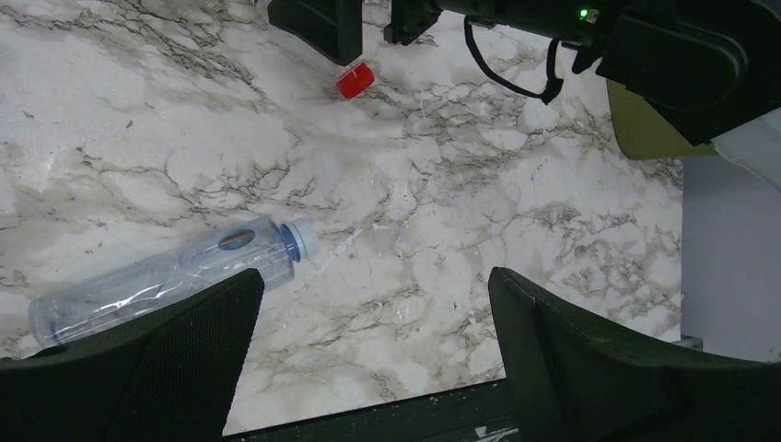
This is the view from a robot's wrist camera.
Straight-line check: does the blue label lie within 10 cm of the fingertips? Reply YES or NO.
NO.
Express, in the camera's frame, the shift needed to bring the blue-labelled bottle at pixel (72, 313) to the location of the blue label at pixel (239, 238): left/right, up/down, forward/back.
Right: 7.6 cm, up: 4.4 cm, forward: 7.5 cm.
